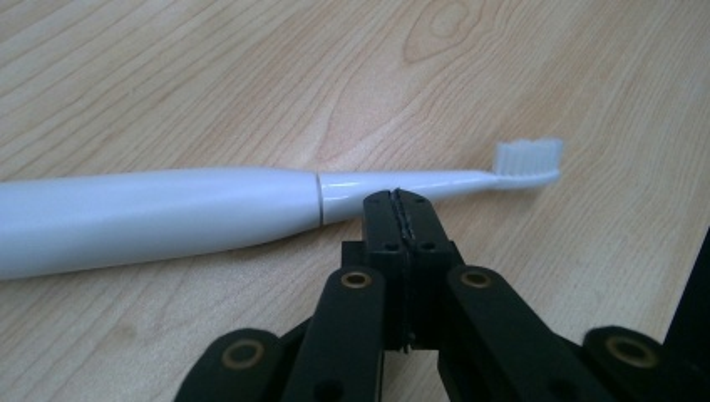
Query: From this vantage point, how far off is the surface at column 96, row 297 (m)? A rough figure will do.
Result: About 0.10 m.
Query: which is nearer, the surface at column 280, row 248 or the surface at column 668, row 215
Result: It's the surface at column 280, row 248.
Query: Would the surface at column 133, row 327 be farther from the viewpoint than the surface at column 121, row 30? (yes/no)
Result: no
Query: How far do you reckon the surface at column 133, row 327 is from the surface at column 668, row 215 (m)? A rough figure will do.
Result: approx 0.19 m
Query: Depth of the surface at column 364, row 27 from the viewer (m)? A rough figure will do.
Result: 0.15 m from the camera.
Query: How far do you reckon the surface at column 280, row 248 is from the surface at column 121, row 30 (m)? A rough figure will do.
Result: ~0.10 m
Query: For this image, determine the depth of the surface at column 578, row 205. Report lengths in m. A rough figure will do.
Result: The depth is 0.13 m.
